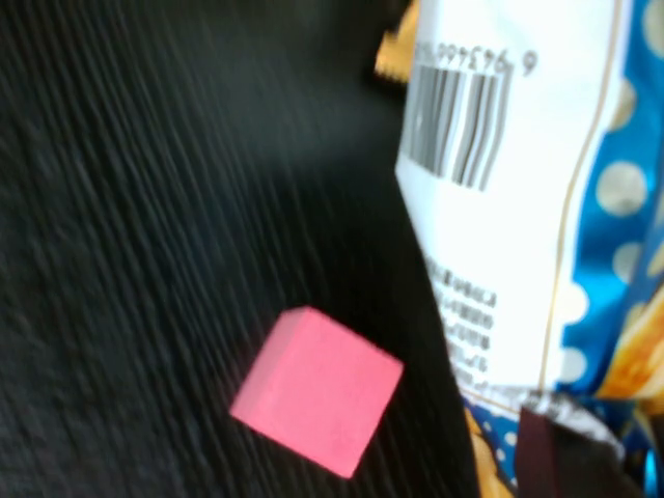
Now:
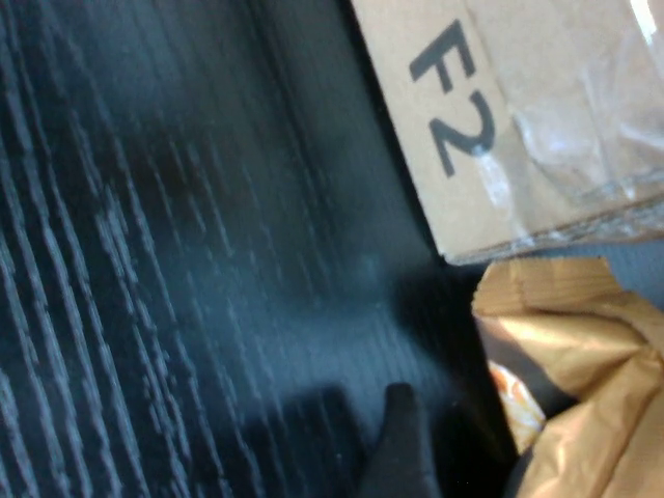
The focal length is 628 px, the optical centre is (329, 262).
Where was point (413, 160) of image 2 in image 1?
out of view
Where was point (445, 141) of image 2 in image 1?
out of view
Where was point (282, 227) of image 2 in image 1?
out of view
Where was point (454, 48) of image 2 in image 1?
out of view
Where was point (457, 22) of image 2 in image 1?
out of view
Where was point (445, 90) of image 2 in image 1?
out of view
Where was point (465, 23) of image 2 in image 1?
out of view
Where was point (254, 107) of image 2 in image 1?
out of view
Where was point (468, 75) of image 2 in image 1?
out of view
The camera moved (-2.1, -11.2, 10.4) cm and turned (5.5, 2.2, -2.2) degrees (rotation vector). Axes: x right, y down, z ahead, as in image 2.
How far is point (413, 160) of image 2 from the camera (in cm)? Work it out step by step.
Same point in image 1: out of view, so can't triangulate
Estimated depth: about 14.2 cm
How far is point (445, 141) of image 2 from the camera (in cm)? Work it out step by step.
Same point in image 1: out of view, so can't triangulate
Estimated depth: about 13.0 cm
